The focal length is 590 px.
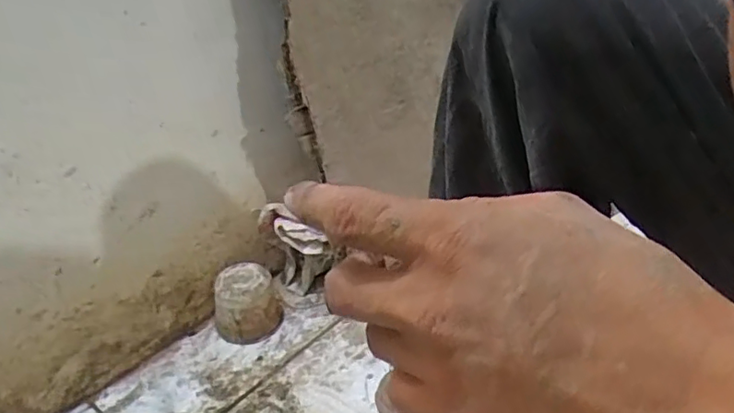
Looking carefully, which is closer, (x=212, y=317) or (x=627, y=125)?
(x=627, y=125)

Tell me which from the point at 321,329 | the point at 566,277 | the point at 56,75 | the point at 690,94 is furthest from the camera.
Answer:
the point at 321,329

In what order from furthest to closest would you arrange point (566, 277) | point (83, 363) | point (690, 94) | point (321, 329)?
point (321, 329) > point (83, 363) > point (690, 94) > point (566, 277)

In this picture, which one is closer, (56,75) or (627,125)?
(627,125)

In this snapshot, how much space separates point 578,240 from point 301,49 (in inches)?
23.72

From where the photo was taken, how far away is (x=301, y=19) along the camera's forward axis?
727 millimetres

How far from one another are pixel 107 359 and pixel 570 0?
0.675 metres

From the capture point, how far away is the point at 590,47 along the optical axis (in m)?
0.354

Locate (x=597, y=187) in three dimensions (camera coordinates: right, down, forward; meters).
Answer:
(0.157, -0.013, 0.400)

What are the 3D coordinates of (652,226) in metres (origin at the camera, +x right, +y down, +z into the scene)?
(0.193, 0.013, 0.397)

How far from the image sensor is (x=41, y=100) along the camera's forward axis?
667 mm

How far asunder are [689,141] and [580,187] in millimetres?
71

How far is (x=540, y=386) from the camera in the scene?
18.4 cm

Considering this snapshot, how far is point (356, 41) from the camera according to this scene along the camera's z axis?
0.790 metres

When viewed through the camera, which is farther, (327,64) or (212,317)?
(212,317)

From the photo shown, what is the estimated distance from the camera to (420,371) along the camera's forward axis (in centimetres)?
21.1

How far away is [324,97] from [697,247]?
47.6 centimetres

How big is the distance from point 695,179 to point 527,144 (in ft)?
0.350

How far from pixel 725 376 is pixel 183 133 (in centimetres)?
70.1

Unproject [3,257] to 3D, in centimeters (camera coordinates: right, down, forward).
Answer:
(-39.2, 5.5, 63.2)

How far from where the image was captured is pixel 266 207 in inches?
33.41

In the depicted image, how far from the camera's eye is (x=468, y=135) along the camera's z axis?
0.437 m

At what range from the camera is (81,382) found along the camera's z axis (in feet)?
2.370
